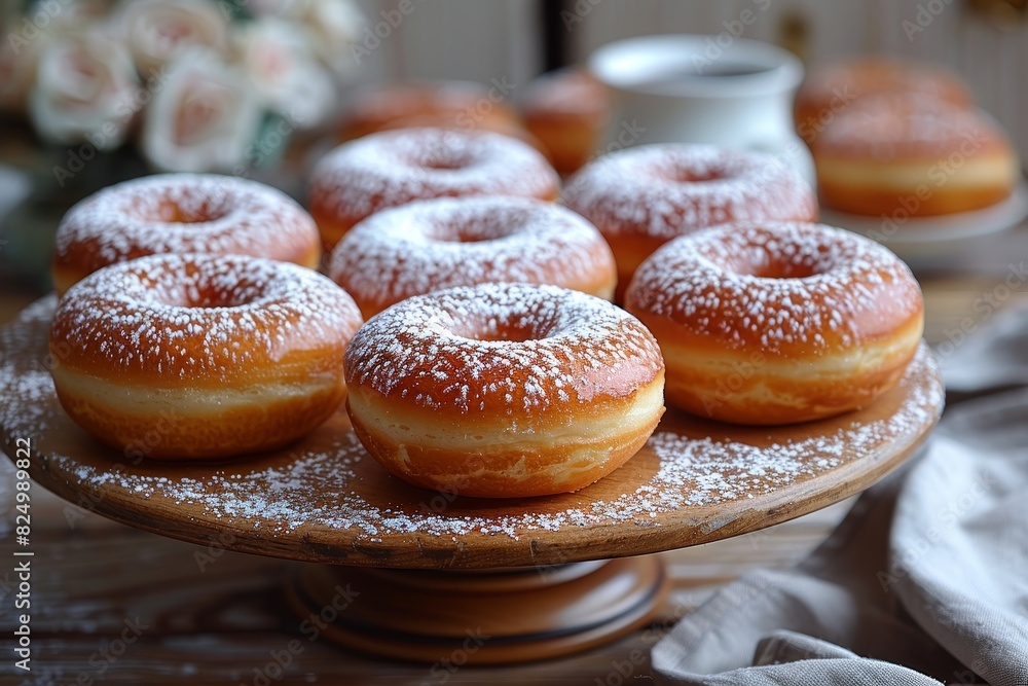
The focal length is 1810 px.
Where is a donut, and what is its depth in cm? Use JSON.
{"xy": [503, 389], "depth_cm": 52.3}
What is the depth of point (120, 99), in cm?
78.0
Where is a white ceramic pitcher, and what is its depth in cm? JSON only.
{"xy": [702, 95], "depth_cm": 74.8}
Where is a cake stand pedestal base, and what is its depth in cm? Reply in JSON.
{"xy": [479, 608], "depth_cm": 59.2}
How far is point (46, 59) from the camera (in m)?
0.78
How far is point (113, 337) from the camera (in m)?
0.55
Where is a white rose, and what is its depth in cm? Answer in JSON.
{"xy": [200, 116], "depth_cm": 78.9}
